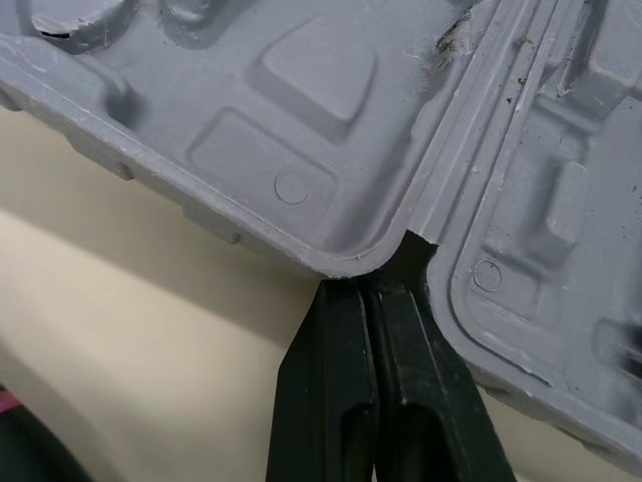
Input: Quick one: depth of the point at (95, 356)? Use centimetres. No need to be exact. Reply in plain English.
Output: Along the camera's viewing axis, the point at (95, 356) is 9 centimetres out.
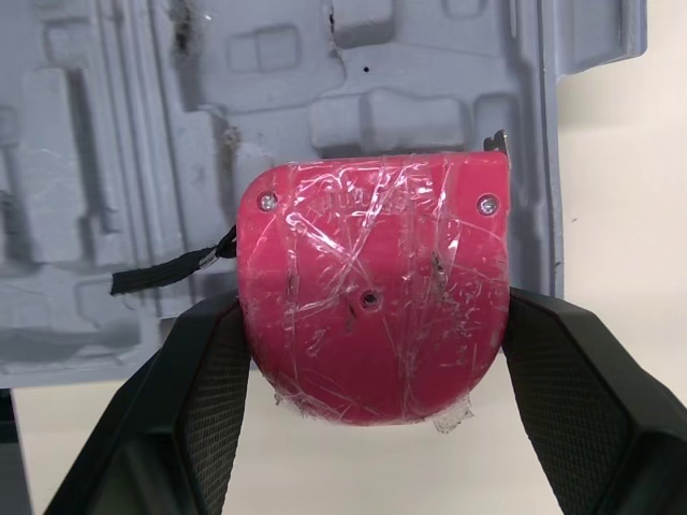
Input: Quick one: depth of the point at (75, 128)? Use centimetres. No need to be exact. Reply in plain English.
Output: Along the camera's viewing axis, the point at (75, 128) is 14 centimetres out.
